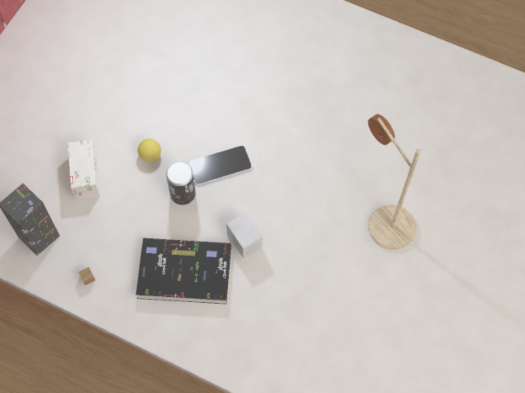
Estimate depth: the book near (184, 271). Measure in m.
Measured from the camera, the book near (184, 271) is 2.24 metres away.

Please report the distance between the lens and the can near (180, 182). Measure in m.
The can near (180, 182) appears at a camera distance of 2.23 metres.

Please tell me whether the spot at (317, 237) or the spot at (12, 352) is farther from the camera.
Between the spot at (317, 237) and the spot at (12, 352), the more distant from the lens is the spot at (12, 352).

